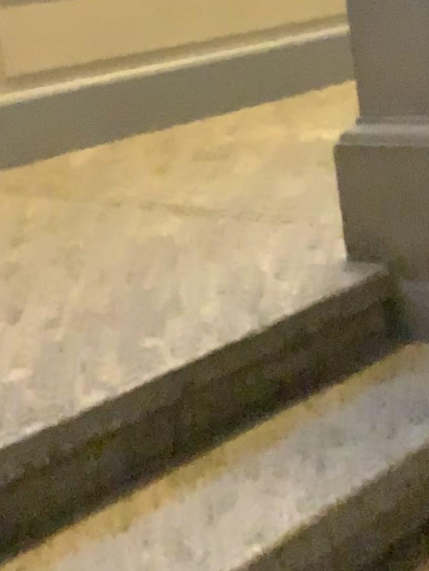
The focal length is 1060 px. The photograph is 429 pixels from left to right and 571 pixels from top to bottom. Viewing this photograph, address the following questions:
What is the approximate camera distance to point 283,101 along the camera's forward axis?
15.7 feet

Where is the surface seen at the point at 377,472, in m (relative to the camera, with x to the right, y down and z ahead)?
(0.25, 0.29, 1.67)

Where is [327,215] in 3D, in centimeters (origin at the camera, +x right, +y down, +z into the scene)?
(28, -18, 266)

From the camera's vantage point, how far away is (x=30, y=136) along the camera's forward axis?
4.20 meters

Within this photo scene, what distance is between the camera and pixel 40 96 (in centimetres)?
424

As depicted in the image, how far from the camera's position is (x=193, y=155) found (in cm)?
374

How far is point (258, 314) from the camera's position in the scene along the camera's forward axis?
6.54ft

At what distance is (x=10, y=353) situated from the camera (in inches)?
77.6

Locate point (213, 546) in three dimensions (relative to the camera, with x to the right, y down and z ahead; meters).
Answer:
(0.00, 0.36, 1.52)

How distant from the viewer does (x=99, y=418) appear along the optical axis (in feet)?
5.63

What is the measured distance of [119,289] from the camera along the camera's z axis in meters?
2.29

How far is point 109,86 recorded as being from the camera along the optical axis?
4.45 meters

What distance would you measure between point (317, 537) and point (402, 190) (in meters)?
0.75
